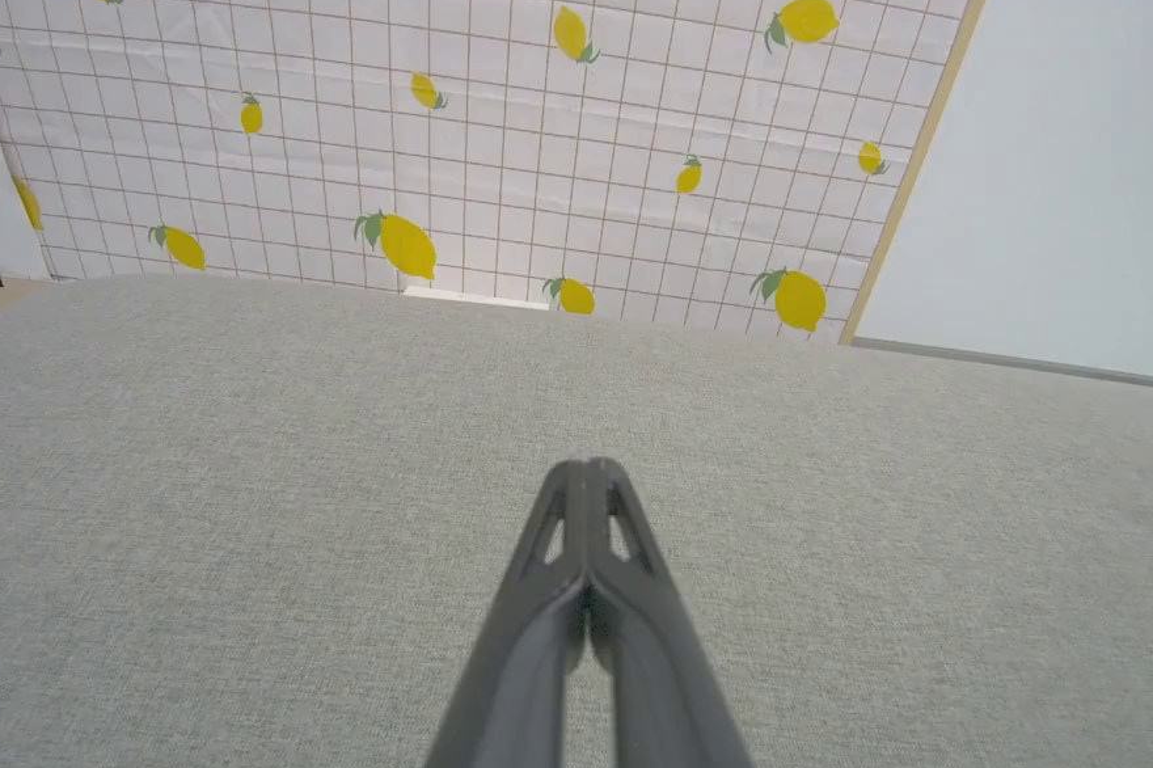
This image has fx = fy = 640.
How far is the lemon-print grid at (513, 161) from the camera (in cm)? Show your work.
Real span ~ 125.5 cm
Opposite edges: (13, 161), (904, 161)
Span in pixels = 904 - 13 = 891 px
Distance = focal length * real span / span in pixels = 640 * 125.5 / 891 = 90.1 cm
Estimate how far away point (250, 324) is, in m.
0.391
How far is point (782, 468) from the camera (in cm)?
31.6
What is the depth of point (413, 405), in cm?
32.8
